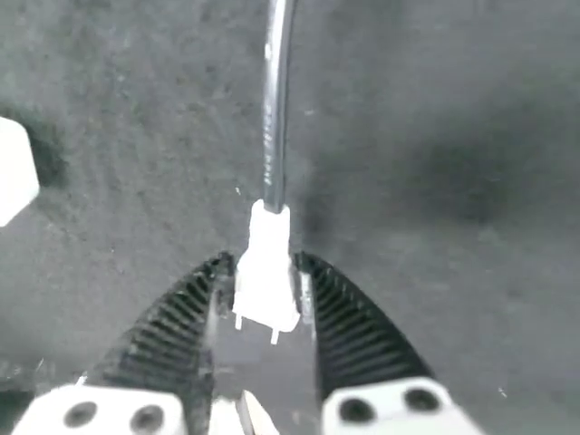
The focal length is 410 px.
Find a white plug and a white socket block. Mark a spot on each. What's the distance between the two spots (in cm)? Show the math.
White plug: at (265, 299), depth ≈ 11.9 cm
White socket block: at (19, 180), depth ≈ 13.5 cm
Difference across the image ≈ 8.9 cm
Depth difference = 13.5 − 11.9 = 1.6 cm
Distance = √(difference across the image² + depth difference²) = √(8.9² + 1.6²) = 9.0 cm
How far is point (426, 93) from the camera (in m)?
0.109
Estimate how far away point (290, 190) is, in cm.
13.6
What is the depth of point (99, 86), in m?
0.121
